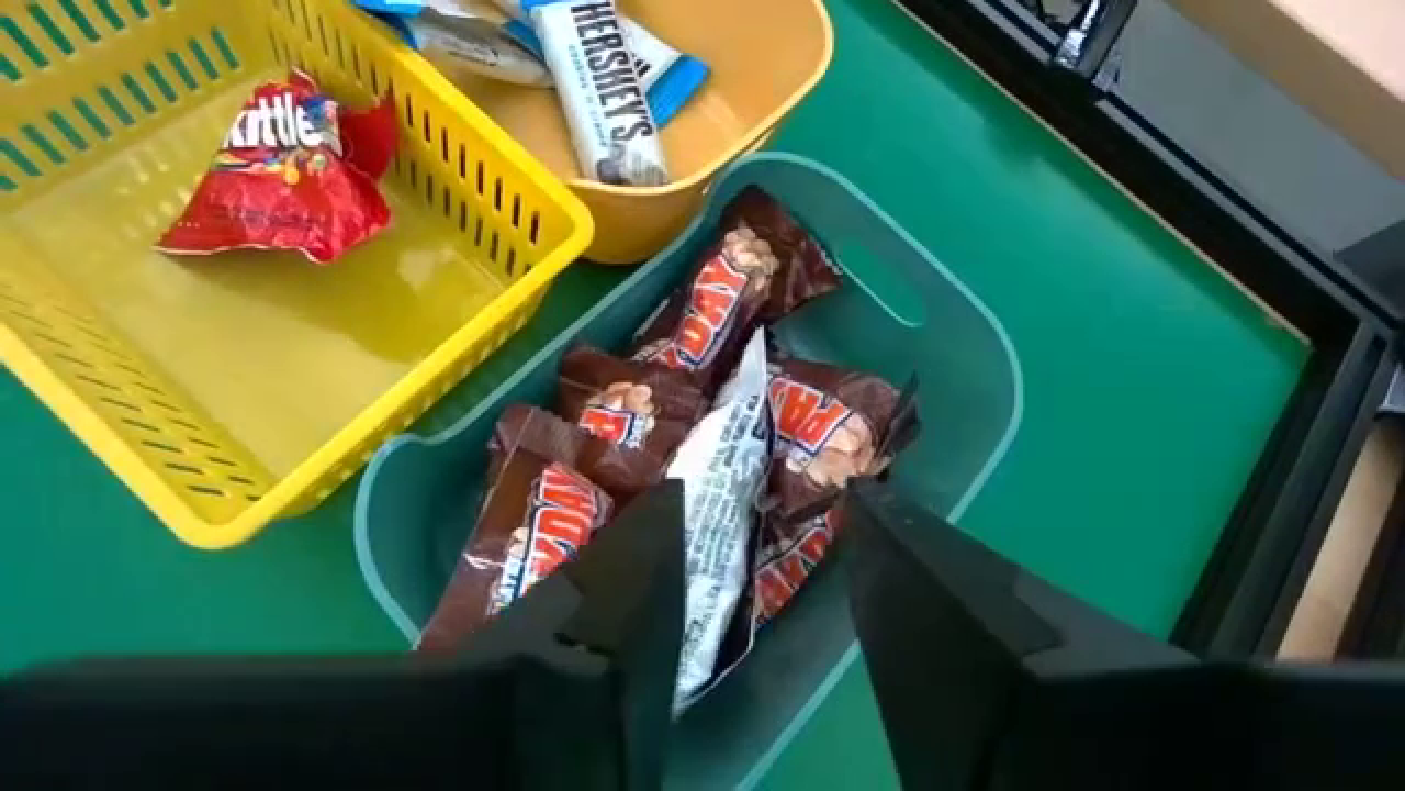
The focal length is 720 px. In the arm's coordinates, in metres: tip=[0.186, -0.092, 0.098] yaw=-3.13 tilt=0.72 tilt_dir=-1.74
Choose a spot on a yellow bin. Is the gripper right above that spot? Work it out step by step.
Yellow bin: at (235, 365)
Where the gripper would land: (714, 555)
Error right in the picture ≈ -0.130 m
Error up in the picture ≈ 0.058 m
Picture right, in the arm's axes = (cos(yaw), sin(yaw)) = (cos(-3.13), sin(-3.13)) = (-1.000, -0.012)
Picture up, in the arm's axes = (-sin(yaw), cos(yaw)) = (0.012, -1.000)
Move = error right × picture right + error up × picture up = -0.130 × (-1.000, -0.012) + 0.058 × (0.012, -1.000) = (0.131, -0.056) m
Goal = tip + move = (0.186, -0.092) + (0.131, -0.056) = (0.317, -0.148) m
Length of the move = √(0.131² + (-0.056)²) = 0.142 m
Lined up (within 0.02 m)? 0.142 ≥ 0.02, so no
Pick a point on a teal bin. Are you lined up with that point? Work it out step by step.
Teal bin: at (905, 321)
Where the gripper would land: (714, 555)
Error right in the picture ≈ 0.061 m
Error up in the picture ≈ 0.071 m
Picture right, in the arm's axes = (cos(yaw), sin(yaw)) = (cos(-3.13), sin(-3.13)) = (-1.000, -0.012)
Picture up, in the arm's axes = (-sin(yaw), cos(yaw)) = (0.012, -1.000)
Move = error right × picture right + error up × picture up = 0.061 × (-1.000, -0.012) + 0.071 × (0.012, -1.000) = (-0.060, -0.072) m
Goal = tip + move = (0.186, -0.092) + (-0.060, -0.072) = (0.126, -0.164) m
Length of the move = √((-0.060)² + (-0.072)²) = 0.094 m
Lined up (within 0.02 m)? 0.094 ≥ 0.02, so no
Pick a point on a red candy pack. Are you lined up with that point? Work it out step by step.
Red candy pack: at (286, 196)
Where the gripper would land: (714, 555)
Error right in the picture ≈ -0.113 m
Error up in the picture ≈ 0.095 m
Picture right, in the arm's axes = (cos(yaw), sin(yaw)) = (cos(-3.13), sin(-3.13)) = (-1.000, -0.012)
Picture up, in the arm's axes = (-sin(yaw), cos(yaw)) = (0.012, -1.000)
Move = error right × picture right + error up × picture up = -0.113 × (-1.000, -0.012) + 0.095 × (0.012, -1.000) = (0.114, -0.094) m
Goal = tip + move = (0.186, -0.092) + (0.114, -0.094) = (0.300, -0.186) m
Length of the move = √(0.114² + (-0.094)²) = 0.148 m
Lined up (within 0.02 m)? 0.148 ≥ 0.02, so no
